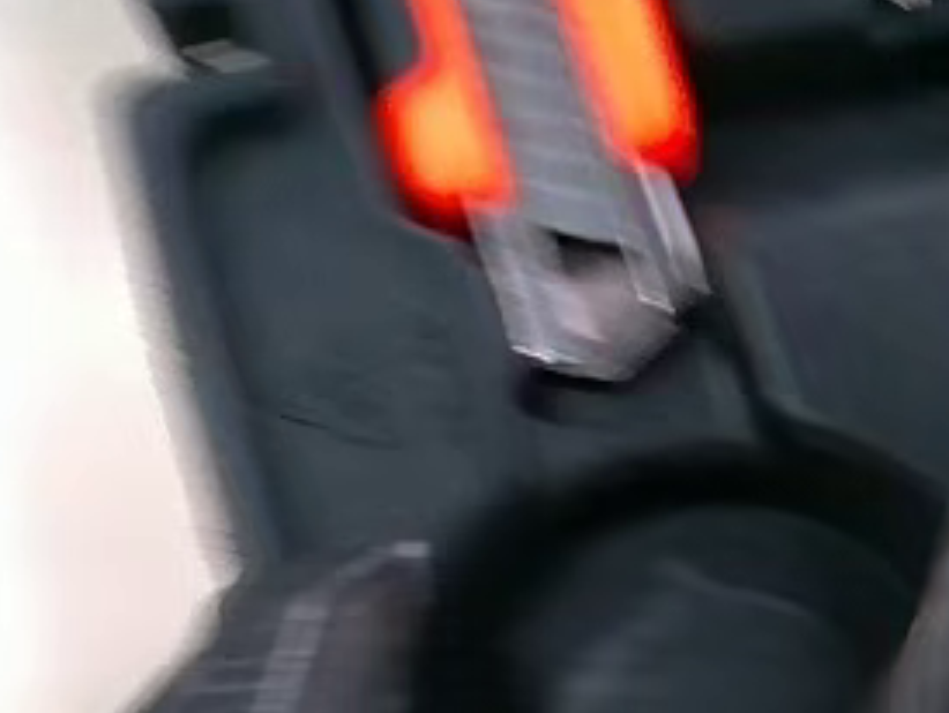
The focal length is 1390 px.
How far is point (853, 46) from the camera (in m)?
0.145
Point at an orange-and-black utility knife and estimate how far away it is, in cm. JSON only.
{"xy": [535, 109], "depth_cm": 13.4}
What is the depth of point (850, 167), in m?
0.141
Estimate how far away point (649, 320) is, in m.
0.129
